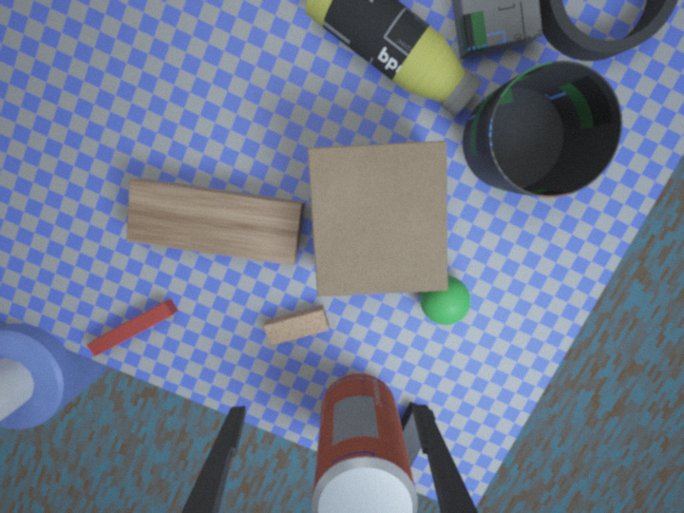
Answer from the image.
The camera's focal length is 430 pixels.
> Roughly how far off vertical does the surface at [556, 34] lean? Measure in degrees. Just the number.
0
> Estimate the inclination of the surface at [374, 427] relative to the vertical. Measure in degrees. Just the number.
0
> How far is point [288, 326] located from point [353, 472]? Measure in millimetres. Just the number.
130
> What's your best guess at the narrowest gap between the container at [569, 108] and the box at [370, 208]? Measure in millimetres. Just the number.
26
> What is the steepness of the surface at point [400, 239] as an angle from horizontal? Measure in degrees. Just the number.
0
